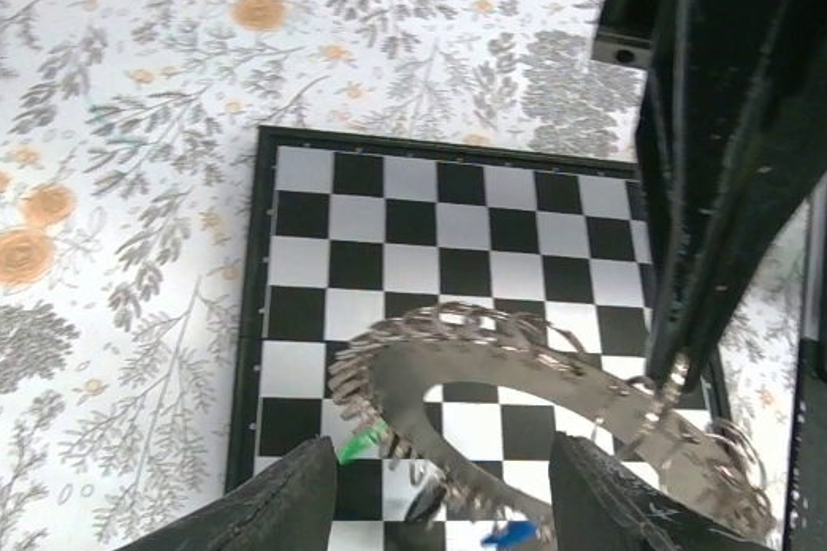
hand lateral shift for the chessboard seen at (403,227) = Left by 2.9 cm.
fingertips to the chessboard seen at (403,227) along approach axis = 28.0 cm.
